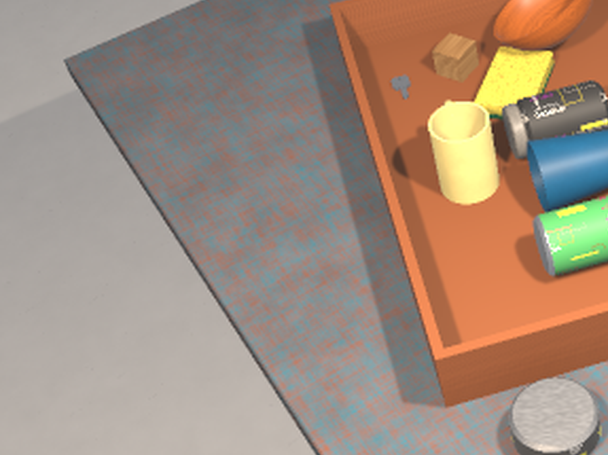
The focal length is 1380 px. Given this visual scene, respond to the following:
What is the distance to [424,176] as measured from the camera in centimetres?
158.5

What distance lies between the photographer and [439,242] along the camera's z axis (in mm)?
1507

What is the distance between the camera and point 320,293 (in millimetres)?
1498

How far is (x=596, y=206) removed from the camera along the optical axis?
4.604 ft

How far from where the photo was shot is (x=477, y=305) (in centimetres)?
143.3

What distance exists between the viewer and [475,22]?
1766 millimetres

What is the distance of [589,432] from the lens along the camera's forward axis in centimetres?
125.9

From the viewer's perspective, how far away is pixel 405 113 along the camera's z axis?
1669 mm
